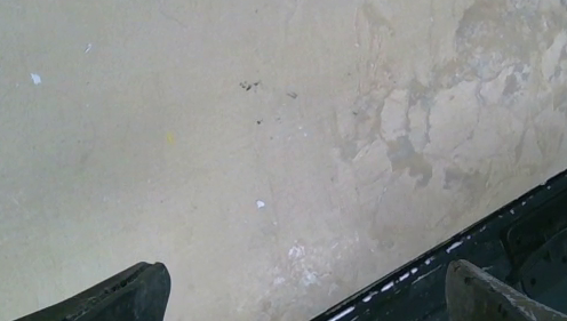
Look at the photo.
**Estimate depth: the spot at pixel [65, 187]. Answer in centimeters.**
33

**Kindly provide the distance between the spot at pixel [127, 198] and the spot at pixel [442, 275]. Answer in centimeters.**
25

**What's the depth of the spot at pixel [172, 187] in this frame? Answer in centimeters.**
34

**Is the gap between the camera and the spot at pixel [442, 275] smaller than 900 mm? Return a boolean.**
True

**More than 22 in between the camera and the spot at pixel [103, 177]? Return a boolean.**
False

